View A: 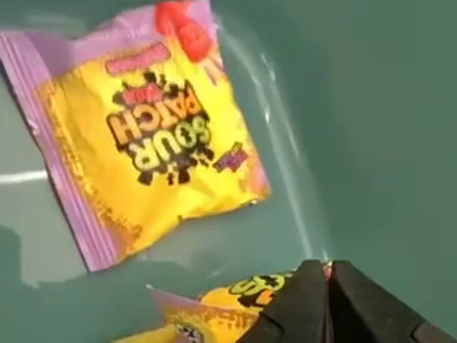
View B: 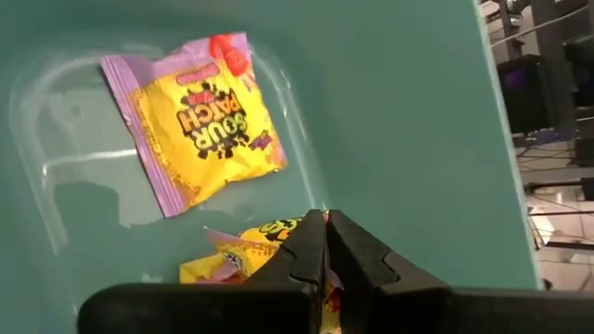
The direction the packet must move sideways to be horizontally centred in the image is right.
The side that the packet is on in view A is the left.
